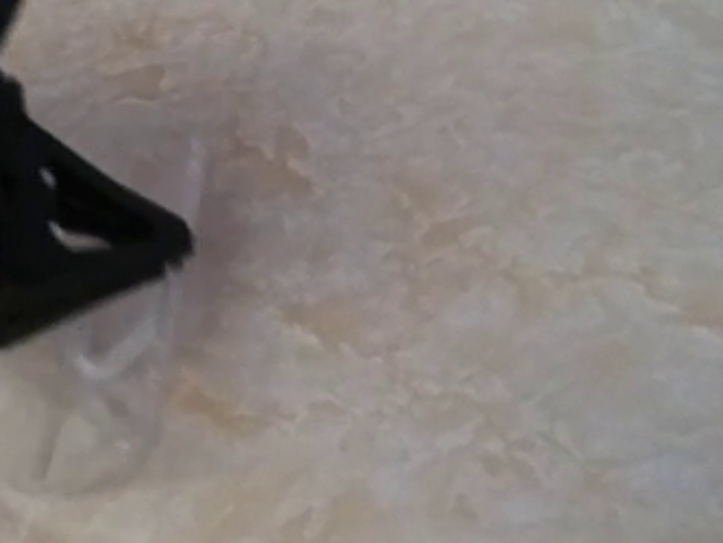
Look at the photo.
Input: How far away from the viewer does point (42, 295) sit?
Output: About 0.351 m
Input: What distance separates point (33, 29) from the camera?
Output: About 0.628 m
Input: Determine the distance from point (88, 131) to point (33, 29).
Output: About 0.125 m
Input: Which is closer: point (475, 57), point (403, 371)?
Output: Point (403, 371)
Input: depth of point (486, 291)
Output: About 0.410 m
